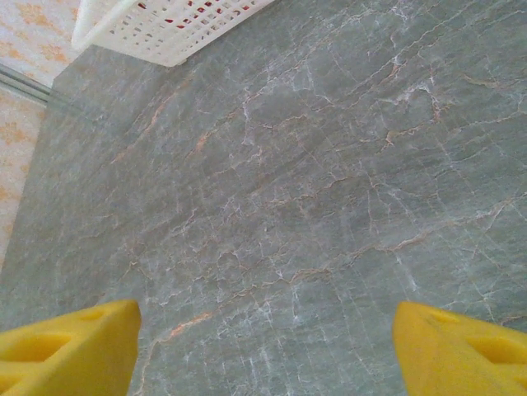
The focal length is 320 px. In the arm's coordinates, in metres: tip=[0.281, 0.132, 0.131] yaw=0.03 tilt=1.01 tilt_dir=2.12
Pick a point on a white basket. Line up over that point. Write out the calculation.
White basket: at (161, 32)
Going straight down, the gripper lands at: (396, 317)
Gap right in the image: about -0.175 m
Gap up in the image: about 0.271 m
Image right, in the arm's axes = (cos(yaw), sin(yaw)) = (cos(0.03), sin(0.03)) = (1.000, 0.030)
Image up, in the arm's axes = (-sin(yaw), cos(yaw)) = (-0.030, 1.000)
Move = gap right * image right + gap up * image up = -0.175 * (1.000, 0.030) + 0.271 * (-0.030, 1.000) = (-0.183, 0.266) m
Goal = tip + move = (0.281, 0.132) + (-0.183, 0.266) = (0.098, 0.398) m
Length of the move = sqrt((-0.183)^2 + 0.266^2) = 0.323 m
Lined up already (within 0.02 m)? 0.323 >= 0.02, so no
